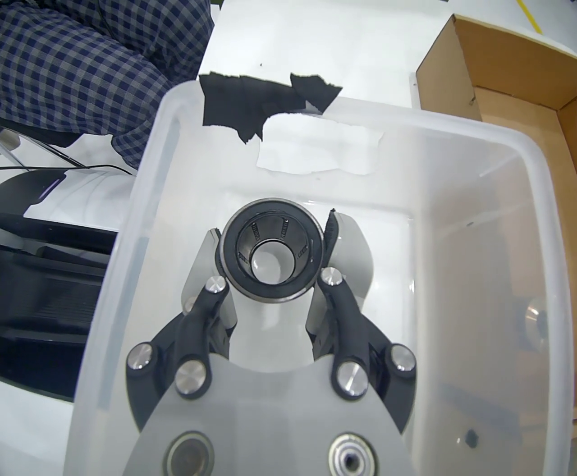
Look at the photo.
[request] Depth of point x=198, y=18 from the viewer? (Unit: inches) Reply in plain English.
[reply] In camera coordinates, point x=198, y=18 has a depth of 13.7 in.
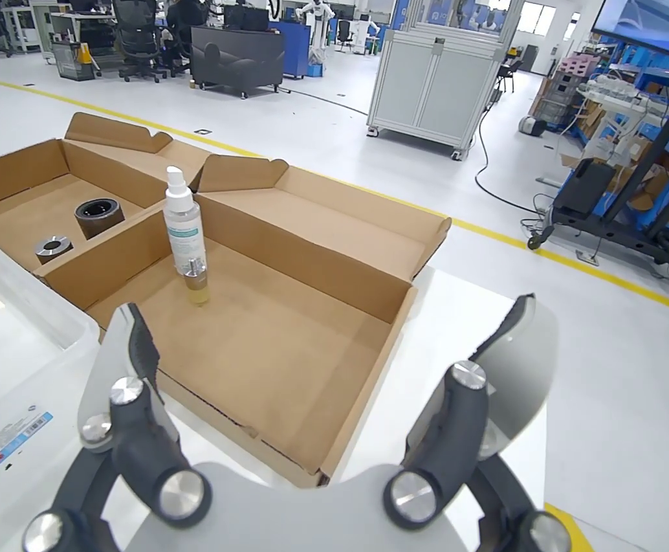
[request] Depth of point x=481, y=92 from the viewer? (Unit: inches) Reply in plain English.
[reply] In camera coordinates, point x=481, y=92 has a depth of 101.2 in.
